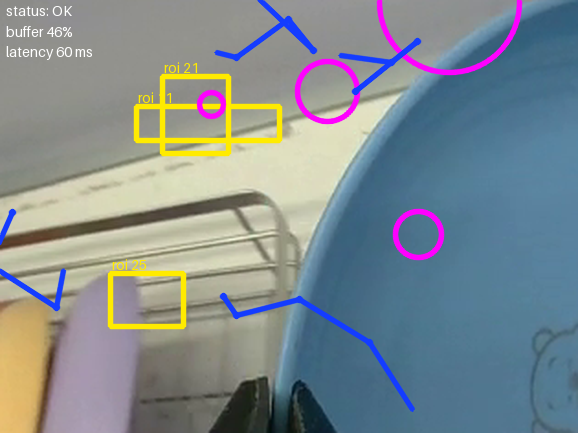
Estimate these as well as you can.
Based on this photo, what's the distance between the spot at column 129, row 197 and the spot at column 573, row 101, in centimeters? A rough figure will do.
43 centimetres

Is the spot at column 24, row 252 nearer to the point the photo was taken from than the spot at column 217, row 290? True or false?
False

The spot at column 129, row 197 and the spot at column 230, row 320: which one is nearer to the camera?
The spot at column 230, row 320

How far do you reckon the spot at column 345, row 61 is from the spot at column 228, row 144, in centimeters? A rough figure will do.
10 centimetres

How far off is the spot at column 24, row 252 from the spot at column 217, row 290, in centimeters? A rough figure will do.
19 centimetres

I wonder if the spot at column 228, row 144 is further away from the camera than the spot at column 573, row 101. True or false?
True

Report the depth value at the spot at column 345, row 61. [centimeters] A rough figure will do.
53 centimetres

